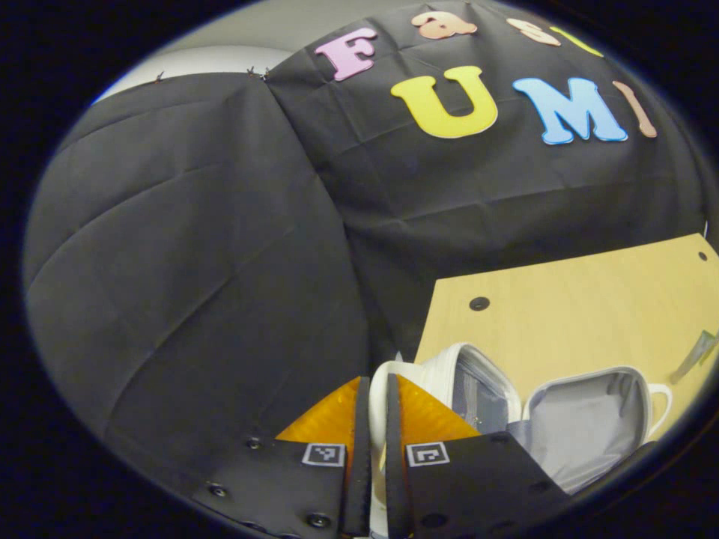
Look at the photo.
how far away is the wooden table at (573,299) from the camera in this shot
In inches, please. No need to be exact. About 17 in
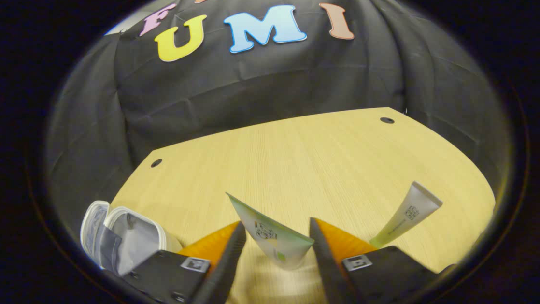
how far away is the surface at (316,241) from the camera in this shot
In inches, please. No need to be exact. About 4 in
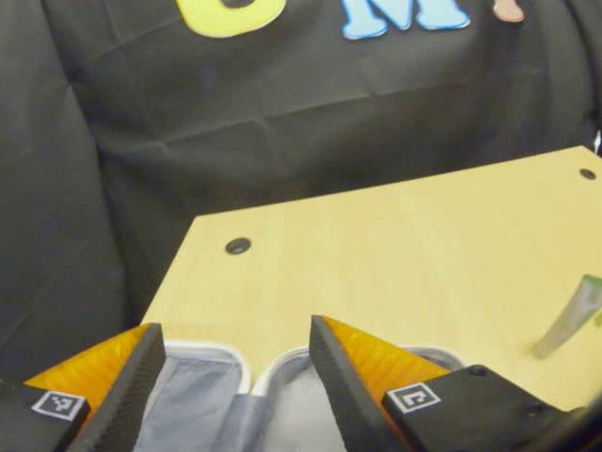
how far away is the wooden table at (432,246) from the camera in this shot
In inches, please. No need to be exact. About 20 in
